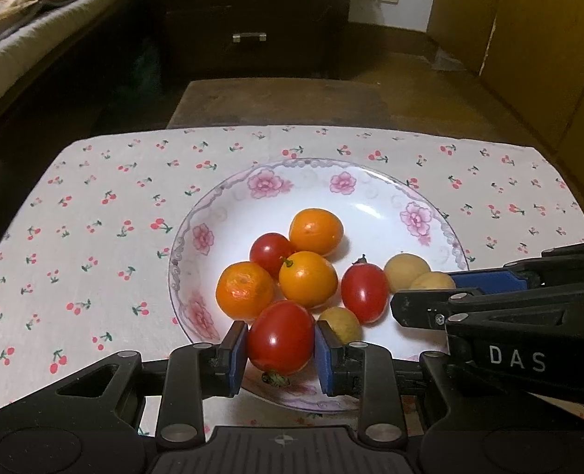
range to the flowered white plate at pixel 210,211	23 centimeters
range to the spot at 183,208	27 centimeters
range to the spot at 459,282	17 centimeters
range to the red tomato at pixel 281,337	14 centimeters
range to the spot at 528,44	67 centimeters
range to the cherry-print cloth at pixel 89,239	25 centimeters
